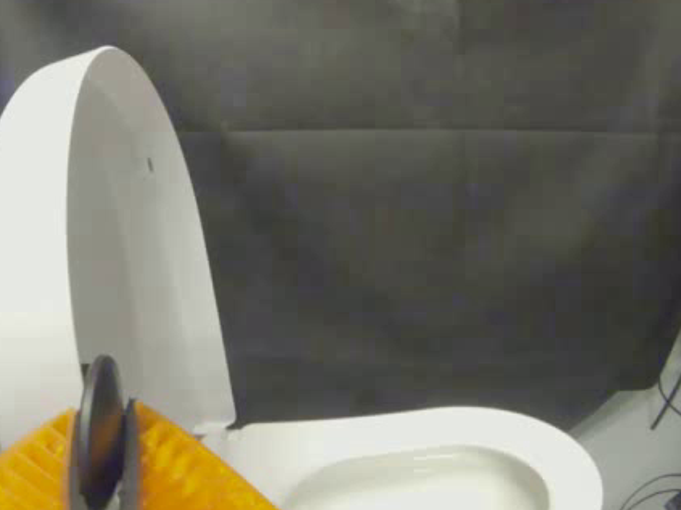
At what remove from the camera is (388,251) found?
28.12 inches

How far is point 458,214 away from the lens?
0.708m

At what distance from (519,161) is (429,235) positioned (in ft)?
0.568

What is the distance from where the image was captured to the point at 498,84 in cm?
65.9

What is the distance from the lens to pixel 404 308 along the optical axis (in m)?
0.745

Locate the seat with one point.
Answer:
(519, 462)

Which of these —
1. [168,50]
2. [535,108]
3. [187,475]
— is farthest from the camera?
[535,108]

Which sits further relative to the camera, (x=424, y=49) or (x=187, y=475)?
(x=424, y=49)

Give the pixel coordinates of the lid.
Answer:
(92,243)

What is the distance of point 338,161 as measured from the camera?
2.191 ft

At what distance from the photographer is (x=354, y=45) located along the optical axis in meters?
0.621

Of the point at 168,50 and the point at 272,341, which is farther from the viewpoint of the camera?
the point at 272,341

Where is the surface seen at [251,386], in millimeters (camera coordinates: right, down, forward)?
(-121, 227, 771)

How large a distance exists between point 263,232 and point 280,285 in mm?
88

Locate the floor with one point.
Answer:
[630,430]

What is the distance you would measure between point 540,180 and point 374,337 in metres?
0.340

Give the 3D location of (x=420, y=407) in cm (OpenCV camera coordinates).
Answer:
(14.6, 26.8, 80.8)

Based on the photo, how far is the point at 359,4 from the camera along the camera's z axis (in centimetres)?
60.3

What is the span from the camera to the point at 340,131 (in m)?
0.655

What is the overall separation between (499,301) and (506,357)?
0.367ft
